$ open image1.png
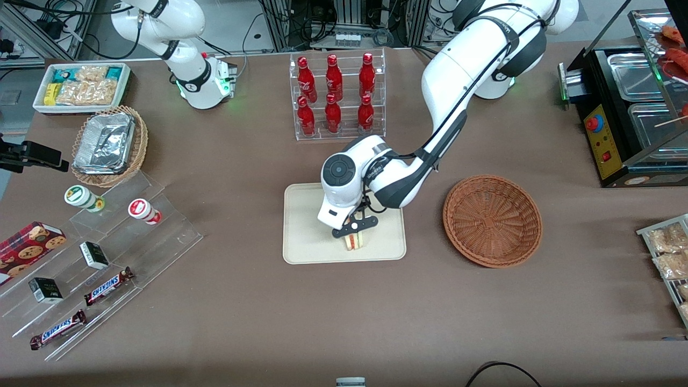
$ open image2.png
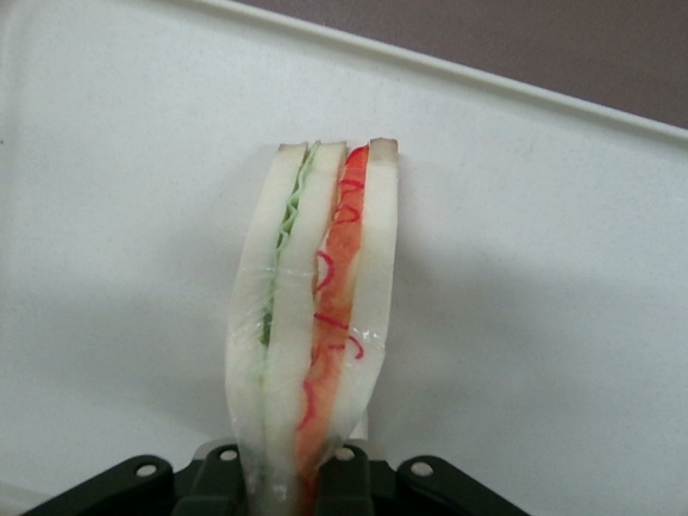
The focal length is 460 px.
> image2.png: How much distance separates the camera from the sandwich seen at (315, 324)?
12.2cm
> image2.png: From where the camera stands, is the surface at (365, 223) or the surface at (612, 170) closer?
the surface at (365, 223)
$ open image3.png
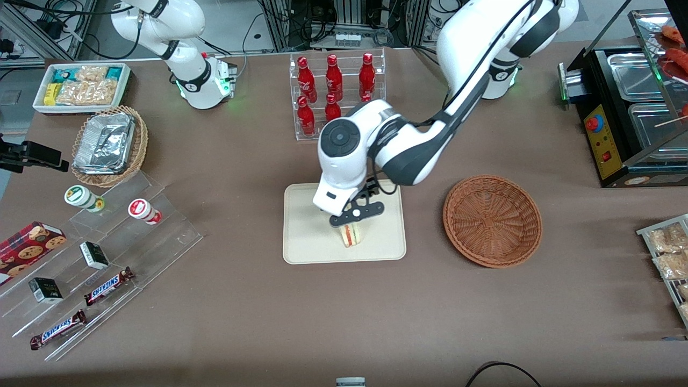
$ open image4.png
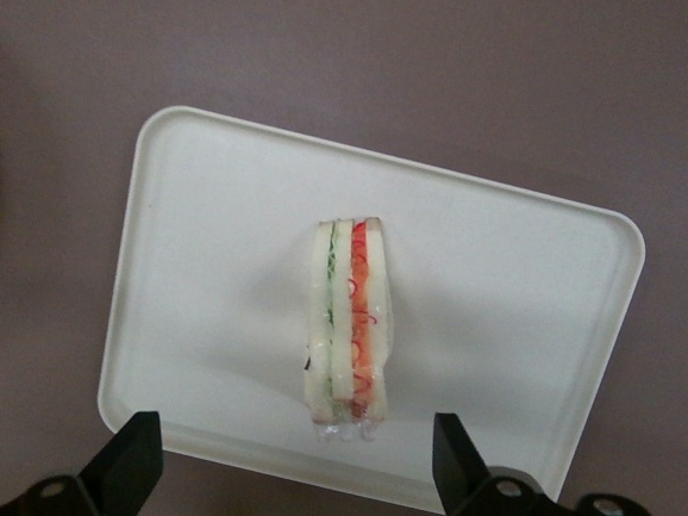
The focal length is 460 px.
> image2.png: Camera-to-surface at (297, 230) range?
13.5cm
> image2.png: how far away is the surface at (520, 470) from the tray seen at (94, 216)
23.4cm
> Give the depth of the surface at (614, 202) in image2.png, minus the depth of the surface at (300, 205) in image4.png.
-14.7cm
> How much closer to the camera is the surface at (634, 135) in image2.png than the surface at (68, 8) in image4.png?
13.5cm
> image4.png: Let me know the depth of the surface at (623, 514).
9.2cm
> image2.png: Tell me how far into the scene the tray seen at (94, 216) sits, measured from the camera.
20.5cm
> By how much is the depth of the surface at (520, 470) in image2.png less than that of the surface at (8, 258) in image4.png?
13.1cm
